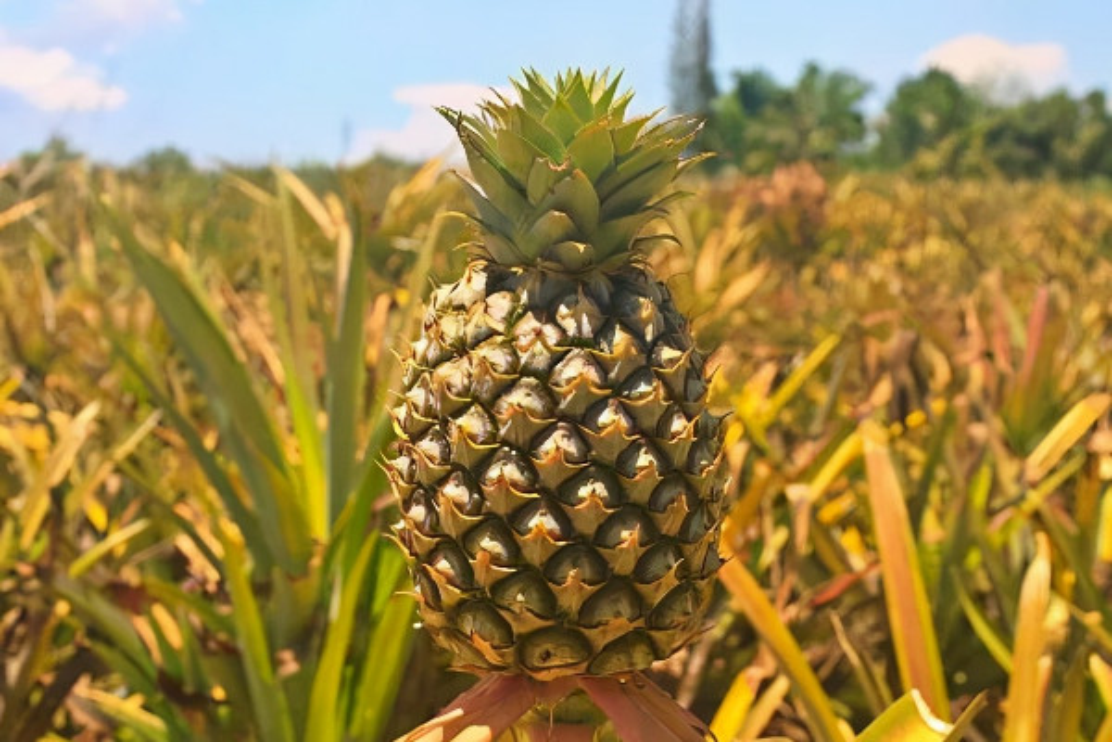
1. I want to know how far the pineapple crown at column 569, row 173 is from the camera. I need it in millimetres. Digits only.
660
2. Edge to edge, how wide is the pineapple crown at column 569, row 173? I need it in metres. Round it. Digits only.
0.11
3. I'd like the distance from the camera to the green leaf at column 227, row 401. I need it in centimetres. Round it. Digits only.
90
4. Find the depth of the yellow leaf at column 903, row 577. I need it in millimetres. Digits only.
809
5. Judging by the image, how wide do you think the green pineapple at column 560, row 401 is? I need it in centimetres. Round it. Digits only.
13
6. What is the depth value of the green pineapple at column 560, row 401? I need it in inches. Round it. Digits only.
25
